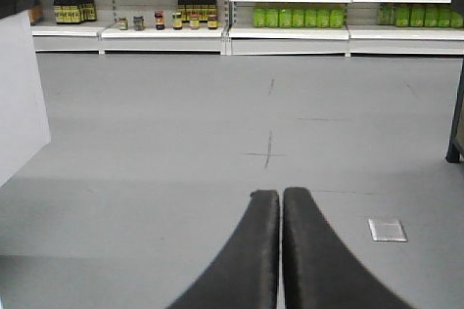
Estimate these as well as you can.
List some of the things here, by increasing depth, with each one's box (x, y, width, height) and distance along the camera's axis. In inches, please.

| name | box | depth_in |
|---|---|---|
| small jar | [133, 16, 12, 15] | 144.8 |
| small jar | [172, 11, 11, 19] | 145.8 |
| small jar | [189, 14, 11, 15] | 146.2 |
| small jar | [208, 14, 10, 15] | 146.6 |
| white store shelf | [229, 23, 120, 18] | 147.0 |
| green can | [279, 9, 14, 19] | 147.5 |
| green can | [394, 4, 16, 23] | 147.6 |
| green can | [253, 8, 13, 19] | 147.9 |
| green can | [424, 4, 15, 23] | 148.2 |

